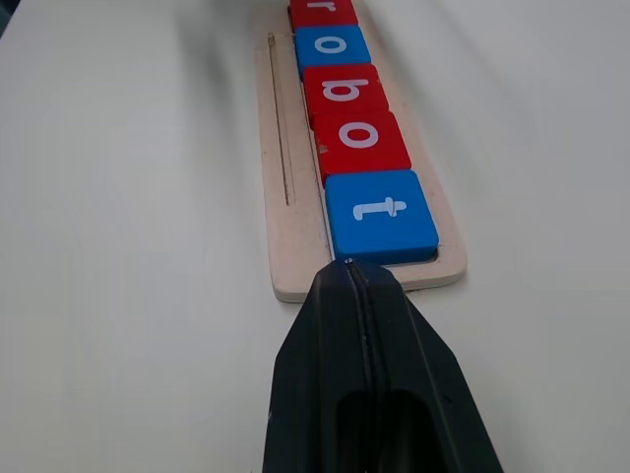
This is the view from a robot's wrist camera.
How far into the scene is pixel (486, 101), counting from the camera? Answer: 7.1 inches
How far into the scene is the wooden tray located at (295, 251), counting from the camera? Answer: 5.0 inches
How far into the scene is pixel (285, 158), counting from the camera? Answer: 5.9 inches
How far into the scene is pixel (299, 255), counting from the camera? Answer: 5.0 inches
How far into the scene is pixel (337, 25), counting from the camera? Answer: 7.5 inches
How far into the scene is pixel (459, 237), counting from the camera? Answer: 5.2 inches
